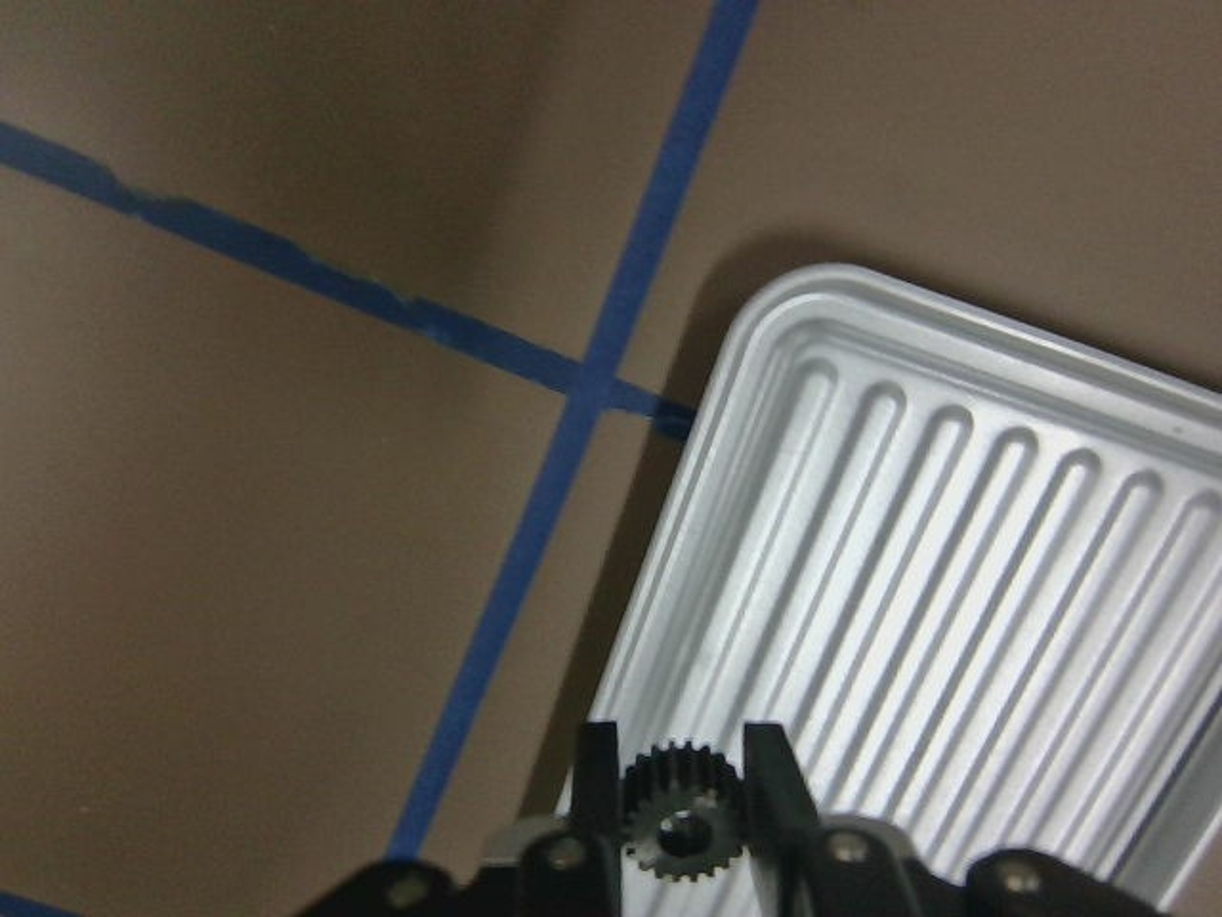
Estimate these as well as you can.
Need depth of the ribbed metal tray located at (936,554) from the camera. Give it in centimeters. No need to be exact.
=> around 26 centimeters
